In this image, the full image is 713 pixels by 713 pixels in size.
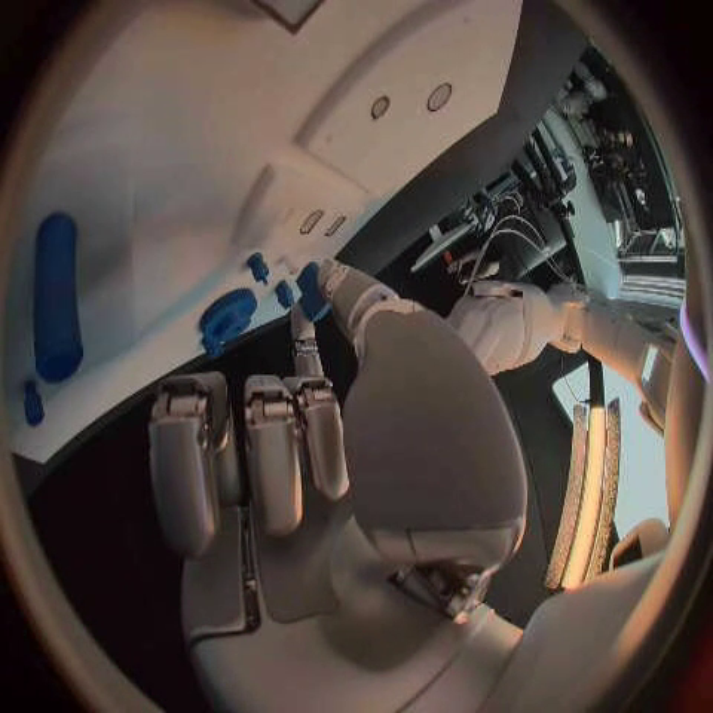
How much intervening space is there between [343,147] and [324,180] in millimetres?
24

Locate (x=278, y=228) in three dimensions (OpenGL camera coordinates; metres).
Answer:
(-0.052, 0.073, -0.126)

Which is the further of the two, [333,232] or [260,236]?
[333,232]

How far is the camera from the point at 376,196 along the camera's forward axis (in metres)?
0.18

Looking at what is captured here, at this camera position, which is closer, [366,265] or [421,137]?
[421,137]

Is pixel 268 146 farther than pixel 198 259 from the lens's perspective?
No

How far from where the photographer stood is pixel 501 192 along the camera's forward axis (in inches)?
32.21

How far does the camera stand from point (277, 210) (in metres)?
0.11

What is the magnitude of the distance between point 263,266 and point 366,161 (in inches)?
4.00

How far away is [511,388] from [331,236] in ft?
7.82

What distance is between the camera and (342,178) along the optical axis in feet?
0.41

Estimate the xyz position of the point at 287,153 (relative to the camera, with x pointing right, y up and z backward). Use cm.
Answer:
(-3.3, 8.5, -8.1)

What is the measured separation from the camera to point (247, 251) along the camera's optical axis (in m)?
0.13

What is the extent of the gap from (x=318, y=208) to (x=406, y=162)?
0.300ft

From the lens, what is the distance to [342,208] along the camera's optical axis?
0.522ft

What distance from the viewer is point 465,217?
1.22 meters

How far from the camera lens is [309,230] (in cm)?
15.7
